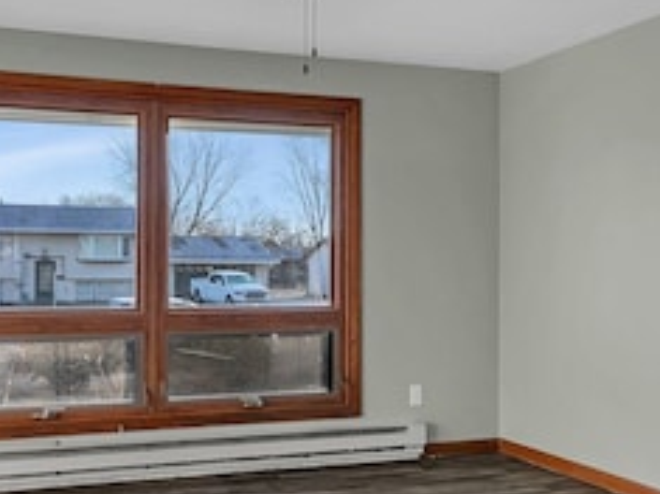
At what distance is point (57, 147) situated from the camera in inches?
169

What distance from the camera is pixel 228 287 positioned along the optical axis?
4.70 meters

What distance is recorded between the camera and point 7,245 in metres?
4.18

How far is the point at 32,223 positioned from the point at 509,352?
2.99m

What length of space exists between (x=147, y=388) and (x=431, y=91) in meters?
2.51

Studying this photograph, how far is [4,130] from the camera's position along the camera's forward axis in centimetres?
420

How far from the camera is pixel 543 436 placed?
496 cm

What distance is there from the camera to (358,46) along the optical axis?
467cm

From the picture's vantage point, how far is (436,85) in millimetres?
5215

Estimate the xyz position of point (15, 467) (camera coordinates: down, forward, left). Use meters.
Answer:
(1.12, 3.94, 1.60)

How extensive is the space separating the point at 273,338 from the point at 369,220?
916mm

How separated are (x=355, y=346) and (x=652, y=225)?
1.73m

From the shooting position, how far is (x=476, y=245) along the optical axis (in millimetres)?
5282

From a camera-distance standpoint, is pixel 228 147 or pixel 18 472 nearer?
pixel 18 472

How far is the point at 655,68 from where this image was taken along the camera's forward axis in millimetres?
4300

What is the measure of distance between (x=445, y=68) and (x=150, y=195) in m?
2.04

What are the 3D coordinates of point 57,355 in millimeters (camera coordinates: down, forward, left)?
(586, 4259, 1484)

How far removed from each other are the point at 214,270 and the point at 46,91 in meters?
1.36

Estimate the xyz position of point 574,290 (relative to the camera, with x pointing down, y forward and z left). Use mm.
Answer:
(251, 4788, -1343)

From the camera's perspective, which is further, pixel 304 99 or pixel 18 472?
pixel 304 99
